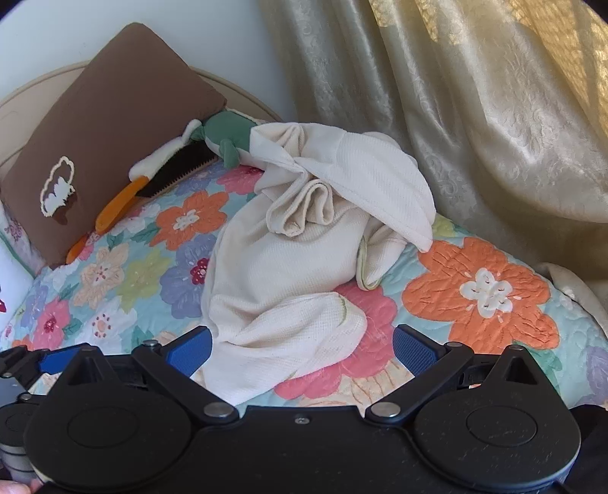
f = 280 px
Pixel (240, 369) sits 0.25 m from the camera.
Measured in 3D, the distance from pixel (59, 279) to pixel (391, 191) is 0.73 m.
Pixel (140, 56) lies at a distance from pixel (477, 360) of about 0.79 m.
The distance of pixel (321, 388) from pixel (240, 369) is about 0.08 m.
